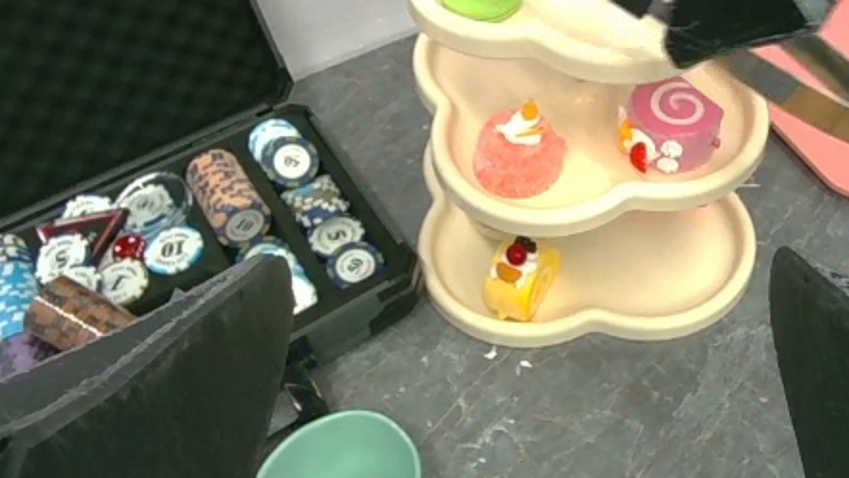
Splitting the image with a vertical line between the yellow roll and the swirl cake @ (671, 116), is the swirl cake @ (671, 116) in the right or left part?
Right.
If you extend the line from the swirl cake @ (671, 116) through the pink cake @ (521, 154) beyond the pink cake @ (521, 154), does it keep heading right or left horizontally?
Left.
